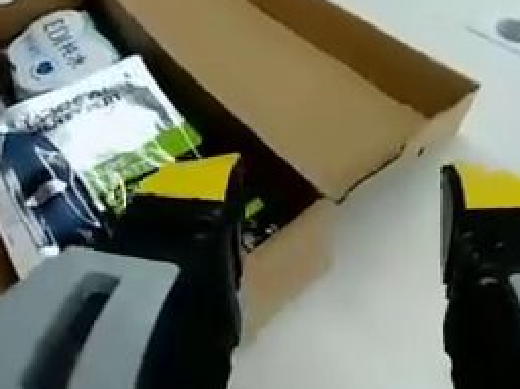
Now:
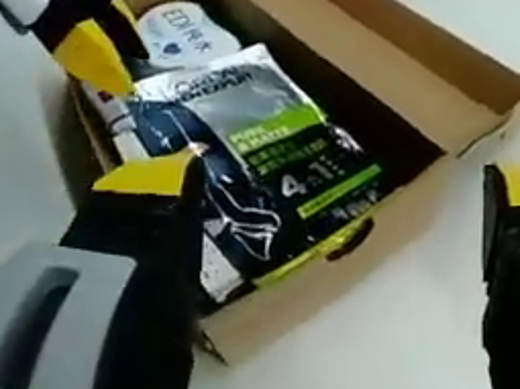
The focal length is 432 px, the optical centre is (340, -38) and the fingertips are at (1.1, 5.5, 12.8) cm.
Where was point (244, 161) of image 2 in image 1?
[100, 202]
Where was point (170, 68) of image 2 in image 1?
[39, 91]
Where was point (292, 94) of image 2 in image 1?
[164, 115]
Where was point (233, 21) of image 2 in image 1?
[113, 29]
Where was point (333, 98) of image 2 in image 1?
[211, 117]
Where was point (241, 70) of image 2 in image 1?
[110, 89]
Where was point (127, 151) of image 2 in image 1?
out of view
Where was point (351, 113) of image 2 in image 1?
[231, 134]
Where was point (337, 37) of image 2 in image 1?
[236, 38]
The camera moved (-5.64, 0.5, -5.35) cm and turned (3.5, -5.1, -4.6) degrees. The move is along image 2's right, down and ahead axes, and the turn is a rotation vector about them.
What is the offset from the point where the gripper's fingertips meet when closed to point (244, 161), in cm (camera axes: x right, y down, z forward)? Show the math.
Same point in image 1: (100, 202)
Lens distortion: too large to triangulate
Depth ≈ 21.6 cm
Right of the camera ≈ -5.3 cm
Down from the camera ≈ 11.1 cm
Offset = (right, down, depth) − fingertips = (-5.3, 11.1, 21.6) − (1.1, 5.5, 12.8) = (-6.4, 5.6, 8.8) cm
Would the fingertips close on that exact spot? no
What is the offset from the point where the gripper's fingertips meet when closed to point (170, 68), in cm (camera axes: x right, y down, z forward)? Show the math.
Same point in image 1: (39, 91)
Lens distortion: too large to triangulate
Depth ≈ 27.9 cm
Right of the camera ≈ -11.9 cm
Down from the camera ≈ 7.4 cm
Offset = (right, down, depth) − fingertips = (-11.9, 7.4, 27.9) − (1.1, 5.5, 12.8) = (-13.0, 1.9, 15.1) cm
Would the fingertips close on that exact spot? no
